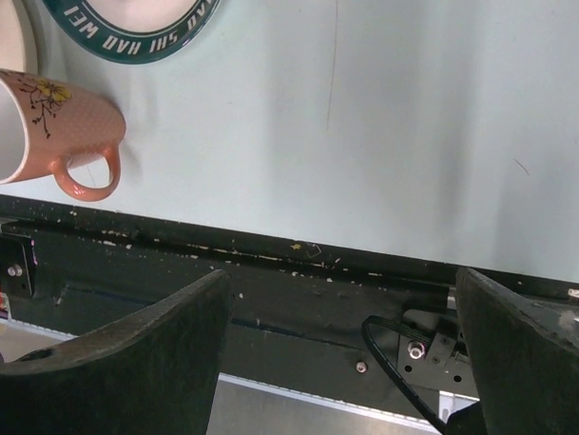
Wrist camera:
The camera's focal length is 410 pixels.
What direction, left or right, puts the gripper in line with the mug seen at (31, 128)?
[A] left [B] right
[A]
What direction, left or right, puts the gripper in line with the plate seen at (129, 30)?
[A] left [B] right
[A]
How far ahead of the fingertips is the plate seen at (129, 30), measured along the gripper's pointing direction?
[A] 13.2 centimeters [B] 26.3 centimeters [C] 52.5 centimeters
[B]
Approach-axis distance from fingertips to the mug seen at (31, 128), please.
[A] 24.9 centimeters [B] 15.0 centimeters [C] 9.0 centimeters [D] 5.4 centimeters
[B]
